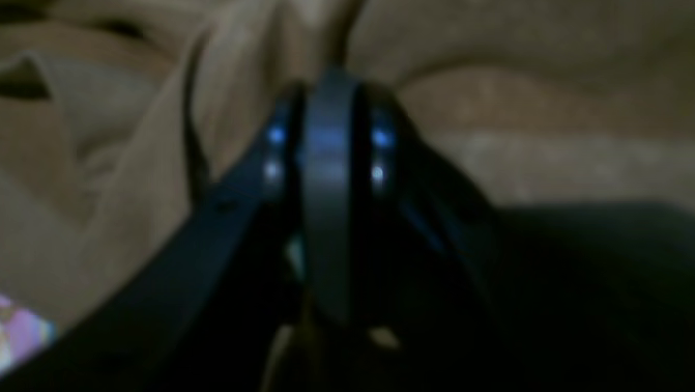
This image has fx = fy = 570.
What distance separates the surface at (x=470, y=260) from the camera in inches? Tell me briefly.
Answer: Somewhere near 2.8 in.
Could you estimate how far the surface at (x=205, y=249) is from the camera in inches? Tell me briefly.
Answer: Approximately 2.9 in.
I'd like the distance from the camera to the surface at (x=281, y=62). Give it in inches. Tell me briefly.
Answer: Approximately 4.6 in.
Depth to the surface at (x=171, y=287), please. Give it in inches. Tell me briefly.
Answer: Approximately 2.7 in.
